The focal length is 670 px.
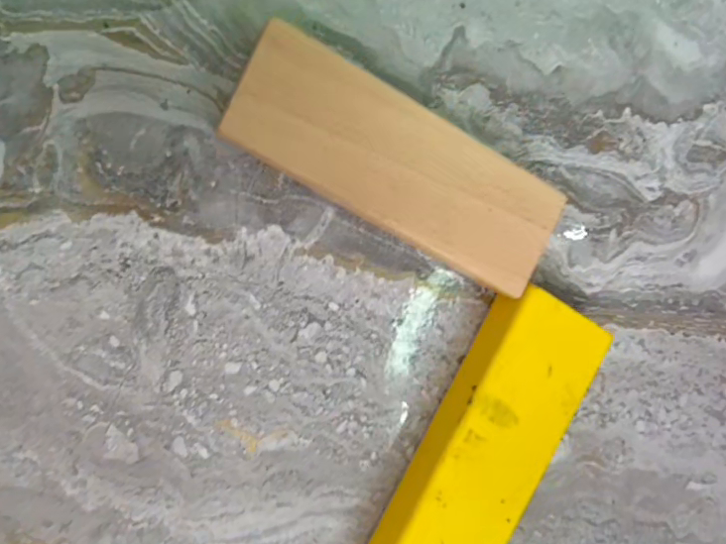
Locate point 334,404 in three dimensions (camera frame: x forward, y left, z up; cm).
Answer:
(18.5, 0.9, -3.4)

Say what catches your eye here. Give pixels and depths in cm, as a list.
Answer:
- slanted wood block (391, 159): 16.7 cm
- slanted yellow block (485, 464): 18.4 cm

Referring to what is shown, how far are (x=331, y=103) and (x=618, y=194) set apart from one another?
0.093 metres

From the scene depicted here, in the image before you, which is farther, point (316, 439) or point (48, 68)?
point (316, 439)

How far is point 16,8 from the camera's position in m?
0.150

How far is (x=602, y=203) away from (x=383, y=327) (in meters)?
0.073

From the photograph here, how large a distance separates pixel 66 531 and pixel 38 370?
0.041 meters

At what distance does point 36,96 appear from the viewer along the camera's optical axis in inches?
6.05

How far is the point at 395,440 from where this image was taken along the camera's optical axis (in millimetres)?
192

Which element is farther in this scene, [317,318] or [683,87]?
[683,87]

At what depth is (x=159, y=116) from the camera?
0.533ft

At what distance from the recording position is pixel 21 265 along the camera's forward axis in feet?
0.515

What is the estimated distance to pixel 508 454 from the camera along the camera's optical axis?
0.610 feet

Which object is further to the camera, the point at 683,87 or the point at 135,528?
the point at 683,87

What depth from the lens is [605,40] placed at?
0.196m

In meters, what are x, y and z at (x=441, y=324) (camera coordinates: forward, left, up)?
(0.192, -0.021, -0.014)

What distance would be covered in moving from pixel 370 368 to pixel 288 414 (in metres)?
0.026

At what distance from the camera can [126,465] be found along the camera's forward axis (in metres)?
0.170
